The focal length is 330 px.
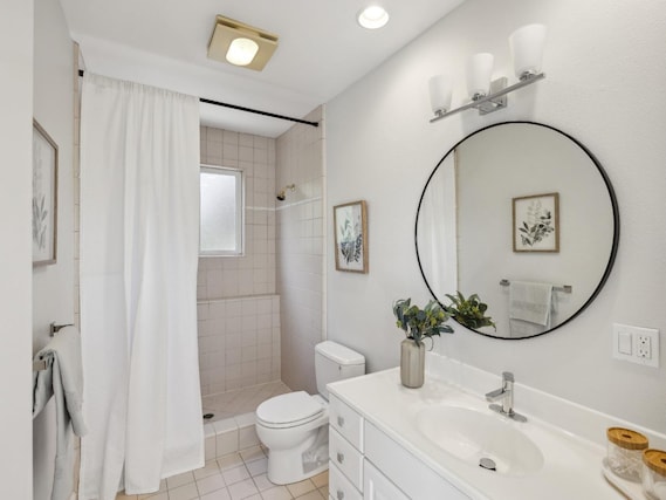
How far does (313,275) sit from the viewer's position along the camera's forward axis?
2.70 meters

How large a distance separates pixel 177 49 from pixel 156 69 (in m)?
0.31

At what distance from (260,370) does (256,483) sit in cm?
130

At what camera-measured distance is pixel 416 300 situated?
170 cm

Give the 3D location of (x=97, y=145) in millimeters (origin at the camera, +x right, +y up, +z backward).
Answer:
(-1307, 580, -1881)

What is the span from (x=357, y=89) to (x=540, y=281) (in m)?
1.63

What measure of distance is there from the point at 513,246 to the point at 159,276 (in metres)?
1.90

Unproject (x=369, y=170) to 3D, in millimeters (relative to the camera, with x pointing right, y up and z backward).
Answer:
(231, 496, -2033)

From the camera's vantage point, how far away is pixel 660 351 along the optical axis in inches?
34.4

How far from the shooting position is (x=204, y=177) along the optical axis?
314 centimetres

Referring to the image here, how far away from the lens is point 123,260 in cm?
193

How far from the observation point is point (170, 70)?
2080mm

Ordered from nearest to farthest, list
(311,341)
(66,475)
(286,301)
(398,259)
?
(66,475) < (398,259) < (311,341) < (286,301)

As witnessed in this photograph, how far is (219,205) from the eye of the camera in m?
3.22

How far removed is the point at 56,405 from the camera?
1.05 m

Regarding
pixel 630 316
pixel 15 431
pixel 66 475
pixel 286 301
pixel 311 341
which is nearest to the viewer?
pixel 15 431

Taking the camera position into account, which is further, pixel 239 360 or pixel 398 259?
pixel 239 360

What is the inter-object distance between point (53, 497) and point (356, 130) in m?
2.16

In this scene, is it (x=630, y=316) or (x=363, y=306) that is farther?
(x=363, y=306)

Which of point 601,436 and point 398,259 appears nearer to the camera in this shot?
point 601,436

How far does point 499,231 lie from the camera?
50.9 inches

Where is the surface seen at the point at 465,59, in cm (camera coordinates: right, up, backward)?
(59, 84, -142)

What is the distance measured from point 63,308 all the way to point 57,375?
689 millimetres
